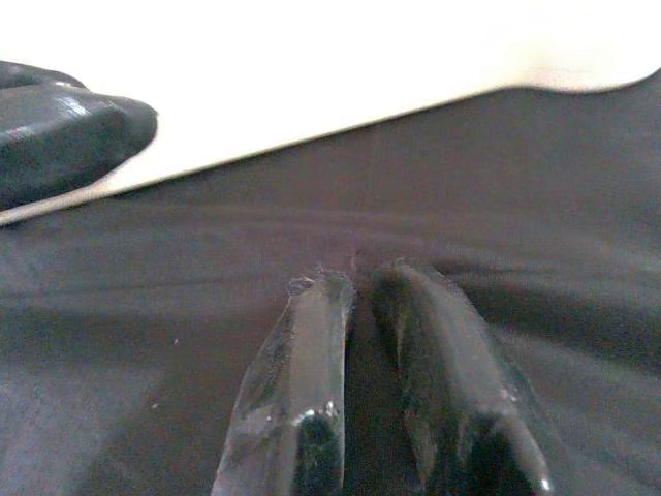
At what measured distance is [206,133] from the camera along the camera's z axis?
0.132 m

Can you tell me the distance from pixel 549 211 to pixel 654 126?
1.82 inches

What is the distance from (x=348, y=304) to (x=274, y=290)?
0.127 feet

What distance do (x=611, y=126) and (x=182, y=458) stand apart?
5.90 inches

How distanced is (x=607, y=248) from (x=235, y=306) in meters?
0.098

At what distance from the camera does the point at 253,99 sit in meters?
0.130

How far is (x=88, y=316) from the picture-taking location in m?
0.117

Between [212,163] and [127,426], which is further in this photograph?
[212,163]

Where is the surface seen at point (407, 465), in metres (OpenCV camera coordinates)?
(0.015, 0.042, 0.078)

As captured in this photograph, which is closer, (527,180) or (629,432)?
(629,432)

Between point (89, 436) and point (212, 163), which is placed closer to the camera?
point (89, 436)

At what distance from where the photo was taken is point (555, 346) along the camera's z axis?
0.096m

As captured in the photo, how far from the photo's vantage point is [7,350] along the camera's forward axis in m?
0.113

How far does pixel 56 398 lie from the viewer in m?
0.103

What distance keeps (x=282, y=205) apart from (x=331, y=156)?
23mm

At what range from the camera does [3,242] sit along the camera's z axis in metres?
0.132

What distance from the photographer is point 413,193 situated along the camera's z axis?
0.128 meters

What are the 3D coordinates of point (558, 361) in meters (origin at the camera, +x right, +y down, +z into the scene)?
(0.052, 0.027, 0.094)

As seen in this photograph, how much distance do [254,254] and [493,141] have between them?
0.273 feet

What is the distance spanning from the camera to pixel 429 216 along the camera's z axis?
12.3cm

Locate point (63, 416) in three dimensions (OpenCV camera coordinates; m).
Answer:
(-0.064, 0.042, 0.100)
